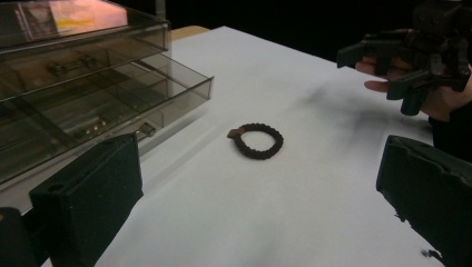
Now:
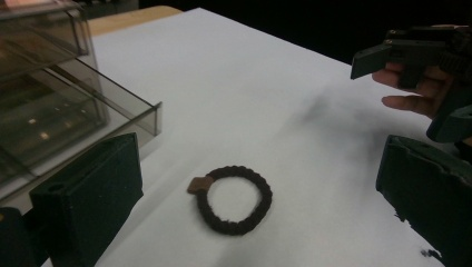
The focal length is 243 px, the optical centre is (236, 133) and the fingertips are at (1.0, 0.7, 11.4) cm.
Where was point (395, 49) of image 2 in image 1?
[369, 46]
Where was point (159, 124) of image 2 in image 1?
[211, 91]
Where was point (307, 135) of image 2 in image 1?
[310, 111]
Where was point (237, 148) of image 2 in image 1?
[259, 115]
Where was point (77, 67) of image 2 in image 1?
[158, 59]
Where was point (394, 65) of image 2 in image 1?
[369, 58]
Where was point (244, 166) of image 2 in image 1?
[264, 123]
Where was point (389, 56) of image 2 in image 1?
[364, 51]
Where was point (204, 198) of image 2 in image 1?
[239, 138]
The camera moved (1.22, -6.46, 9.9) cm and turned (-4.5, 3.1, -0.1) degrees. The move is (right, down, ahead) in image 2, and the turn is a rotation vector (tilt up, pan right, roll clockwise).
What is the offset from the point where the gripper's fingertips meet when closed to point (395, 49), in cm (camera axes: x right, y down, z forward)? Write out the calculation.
Same point in image 1: (369, 46)
Lens distortion: small
With the camera's turn undone = (369, 46) rotated by (4.5, -3.1, 0.1) degrees = (356, 27)
Shift in x = 356 - 395 = -39 px
Pixels from centre = 356 - 236 = 120 px
Depth = (focal length * move right - pixels from centre * move ahead) / shift = (243 * 1.22 - 120 * 9.9) / (-39) = (296.46 - 1188) / (-39) = -891.54 / (-39) = 22.9 cm
Right of the camera ~ 15.3 cm
Down from the camera ~ -8.1 cm
From the fingertips = (right, down, depth) - fingertips = (15.3, -8.1, 22.9) - (1.0, 0.7, 11.4) = (14.3, -8.8, 11.5) cm
Would closing now pinch that exact spot? no
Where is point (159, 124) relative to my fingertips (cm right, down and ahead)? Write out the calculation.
Same point in image 1: (211, 91)
Lens distortion: small
With the camera's turn undone = (211, 91) rotated by (4.5, -3.1, 0.1) degrees = (197, 71)
Shift in y = 71 - 124 = -53 px
Pixels from centre = 71 - 133 = -62 px
Depth = (focal length * move down - pixels from centre * move ahead) / shift = (243 * (-6.46) - (-62) * 9.9) / (-53) = (-1569.78 - (-613.8)) / (-53) = -955.98 / (-53) = 18.0 cm
Right of the camera = (x - centre x) * depth / focal length = (159 - 236) * 18.0 / 243 = -5.7 cm
Down from the camera = (y - centre y) * depth / focal length = (124 - 133) * 18.0 / 243 = -0.7 cm
From the fingertips = (right, down, depth) - fingertips = (-5.7, -0.7, 18.0) - (1.0, 0.7, 11.4) = (-6.7, -1.4, 6.6) cm
Would closing now pinch that exact spot? no
